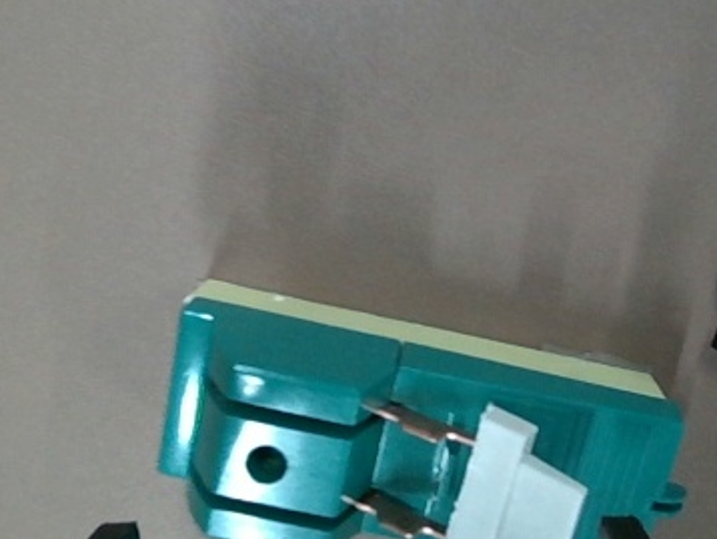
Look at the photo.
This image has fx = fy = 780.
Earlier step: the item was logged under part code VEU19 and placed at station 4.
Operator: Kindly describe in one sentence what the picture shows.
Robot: The picture shows a glossy teal device on a cream base, with copper-coloured metal strips and a white block, resting on a plain grey-brown surface while dark tips intrude at the lower edge.
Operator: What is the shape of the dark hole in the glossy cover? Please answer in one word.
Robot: Round
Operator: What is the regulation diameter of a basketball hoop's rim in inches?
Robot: The regulation diameter of a basketball rim is 18 inches.
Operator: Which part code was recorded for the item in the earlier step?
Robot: The recorded part code was VEU19.
Operator: I want the depth gap: how far behind pixel 375,347 is pixel 107,347?
Robot: approximately 3.4 cm
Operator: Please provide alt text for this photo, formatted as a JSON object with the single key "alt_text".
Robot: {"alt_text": "A teal and cream electrical device with copper-coloured metal contacts and a white plastic part, lying on a plain grey-brown surface."}
